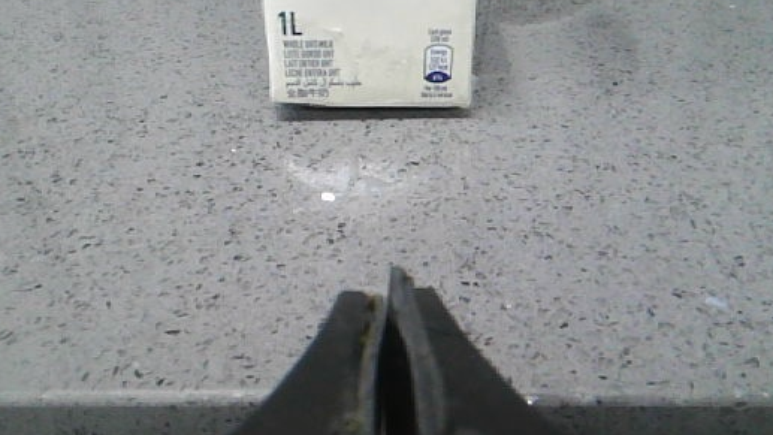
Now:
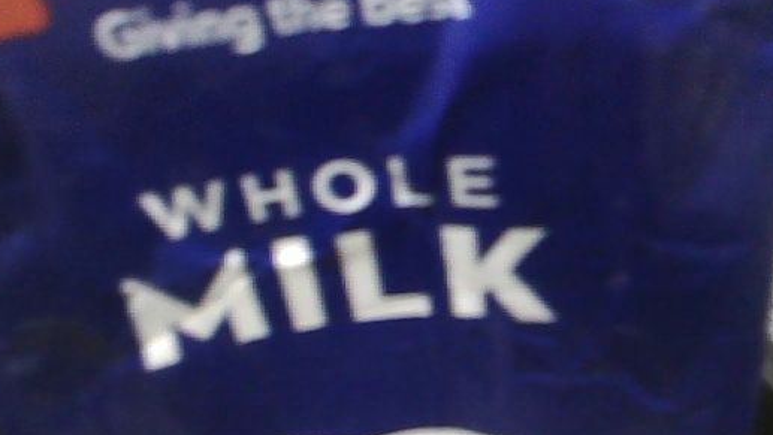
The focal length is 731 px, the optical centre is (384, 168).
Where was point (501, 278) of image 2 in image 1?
out of view
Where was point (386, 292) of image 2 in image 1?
out of view
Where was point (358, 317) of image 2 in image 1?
out of view
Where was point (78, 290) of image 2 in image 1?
out of view
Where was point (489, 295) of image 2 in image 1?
out of view
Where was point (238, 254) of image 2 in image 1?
out of view
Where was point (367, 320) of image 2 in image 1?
out of view
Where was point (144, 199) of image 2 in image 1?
out of view
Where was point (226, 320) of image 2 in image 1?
out of view
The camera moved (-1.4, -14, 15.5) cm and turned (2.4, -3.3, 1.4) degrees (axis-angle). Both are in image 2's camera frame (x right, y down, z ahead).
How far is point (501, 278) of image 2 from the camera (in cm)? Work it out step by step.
Same point in image 1: out of view, so can't triangulate
Depth ≈ 6.3 cm
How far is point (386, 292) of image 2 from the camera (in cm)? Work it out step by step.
Same point in image 1: out of view, so can't triangulate
Depth ≈ 6.3 cm
